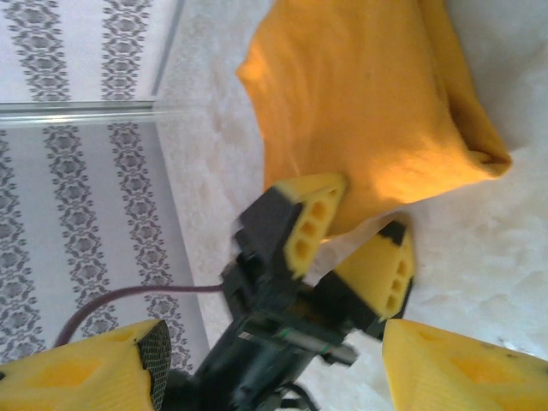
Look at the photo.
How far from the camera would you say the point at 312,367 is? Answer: 0.38 m
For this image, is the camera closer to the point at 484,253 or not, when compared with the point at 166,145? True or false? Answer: true
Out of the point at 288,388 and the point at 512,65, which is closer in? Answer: the point at 512,65
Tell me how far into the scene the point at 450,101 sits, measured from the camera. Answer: 0.18 m
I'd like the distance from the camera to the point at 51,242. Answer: 0.71 m
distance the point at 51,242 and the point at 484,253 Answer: 0.79 m
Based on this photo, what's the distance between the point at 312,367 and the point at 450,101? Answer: 0.32 m
